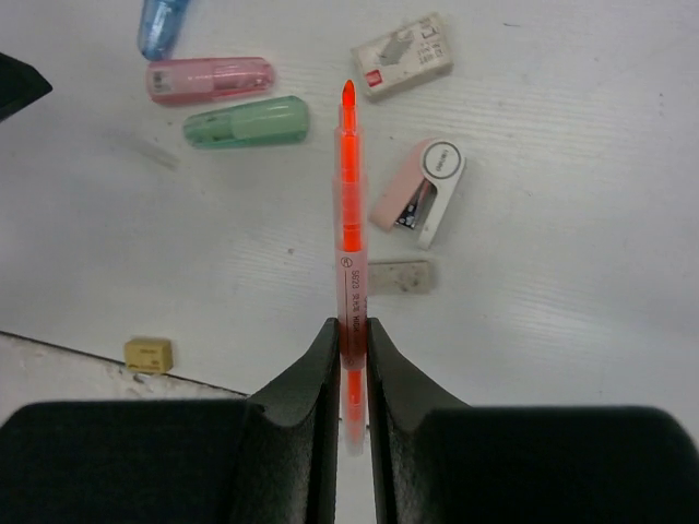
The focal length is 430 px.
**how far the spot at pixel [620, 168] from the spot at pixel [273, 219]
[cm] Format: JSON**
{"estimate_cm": 22.0}

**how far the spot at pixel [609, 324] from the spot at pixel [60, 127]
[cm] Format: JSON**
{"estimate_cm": 40.5}

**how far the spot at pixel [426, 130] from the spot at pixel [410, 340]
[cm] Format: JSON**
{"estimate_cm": 13.7}

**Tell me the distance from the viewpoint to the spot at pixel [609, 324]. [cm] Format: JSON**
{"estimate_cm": 26.8}

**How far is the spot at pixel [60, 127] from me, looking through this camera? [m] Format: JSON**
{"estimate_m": 0.313}

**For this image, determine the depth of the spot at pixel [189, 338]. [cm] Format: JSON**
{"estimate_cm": 32.4}

